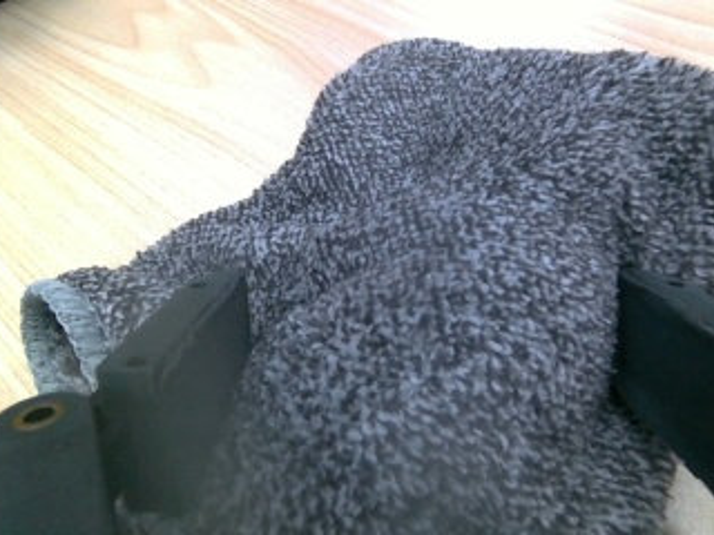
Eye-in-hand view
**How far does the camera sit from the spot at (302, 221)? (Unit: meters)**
0.100 m

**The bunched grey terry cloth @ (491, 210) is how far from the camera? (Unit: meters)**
0.080 m

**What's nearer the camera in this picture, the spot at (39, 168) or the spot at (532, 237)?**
the spot at (532, 237)

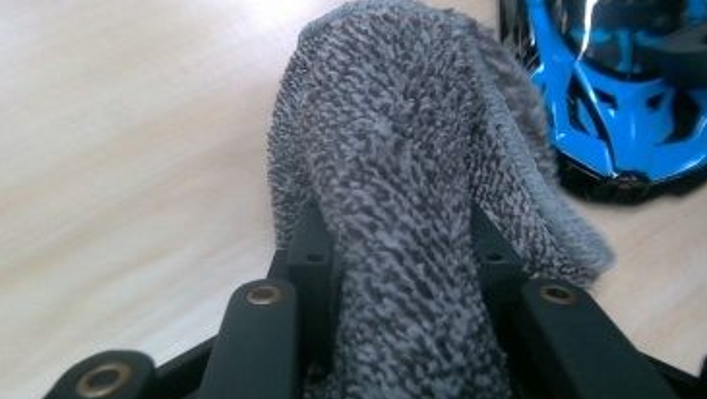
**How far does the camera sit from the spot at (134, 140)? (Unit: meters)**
0.145 m

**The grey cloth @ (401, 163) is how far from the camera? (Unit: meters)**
0.076 m

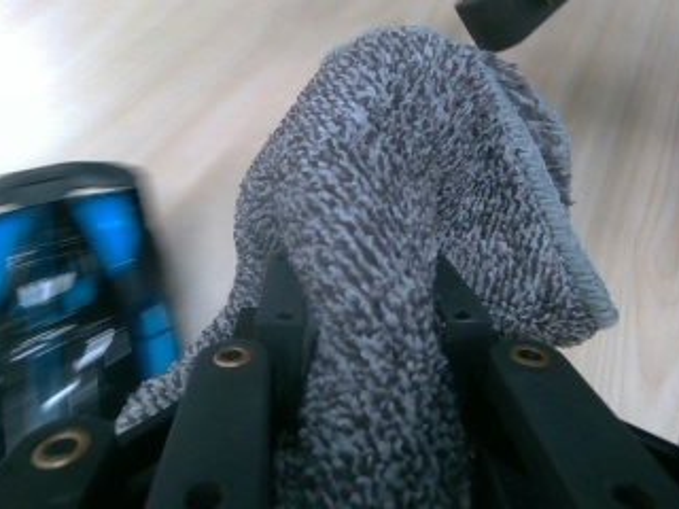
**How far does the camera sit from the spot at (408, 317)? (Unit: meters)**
0.075 m

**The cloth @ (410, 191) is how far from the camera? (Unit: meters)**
0.088 m

